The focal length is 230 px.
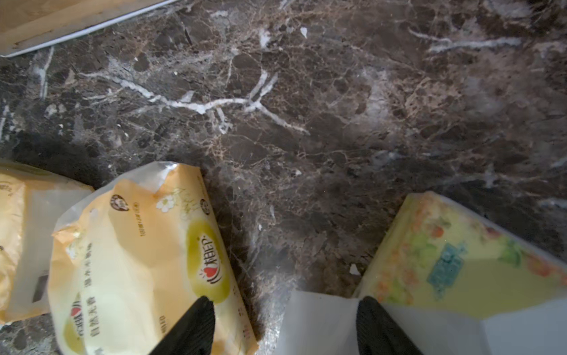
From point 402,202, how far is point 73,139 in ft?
0.924

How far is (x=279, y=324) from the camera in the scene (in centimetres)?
14.9

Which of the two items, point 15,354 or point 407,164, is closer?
point 407,164

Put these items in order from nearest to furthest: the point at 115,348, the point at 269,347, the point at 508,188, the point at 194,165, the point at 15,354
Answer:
the point at 115,348
the point at 508,188
the point at 269,347
the point at 194,165
the point at 15,354

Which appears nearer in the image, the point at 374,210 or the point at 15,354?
the point at 374,210

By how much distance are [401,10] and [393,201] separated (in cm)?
11.8

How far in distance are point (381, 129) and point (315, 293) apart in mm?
106

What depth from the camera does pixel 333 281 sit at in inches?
5.68

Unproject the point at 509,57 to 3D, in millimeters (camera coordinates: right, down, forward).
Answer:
(132, -66, 133)

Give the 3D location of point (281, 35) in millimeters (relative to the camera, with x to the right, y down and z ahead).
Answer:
(-1, -98, 168)

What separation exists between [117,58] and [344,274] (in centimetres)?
25.5

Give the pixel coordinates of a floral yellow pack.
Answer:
(469, 266)

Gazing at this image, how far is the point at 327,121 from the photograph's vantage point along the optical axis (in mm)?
154

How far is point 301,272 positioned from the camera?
14.9cm

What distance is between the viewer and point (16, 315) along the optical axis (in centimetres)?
15.5

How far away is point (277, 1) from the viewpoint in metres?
0.171

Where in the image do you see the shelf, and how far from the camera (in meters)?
(312,109), 0.158 meters

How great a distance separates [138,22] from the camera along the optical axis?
20.2 cm

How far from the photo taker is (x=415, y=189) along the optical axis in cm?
13.8
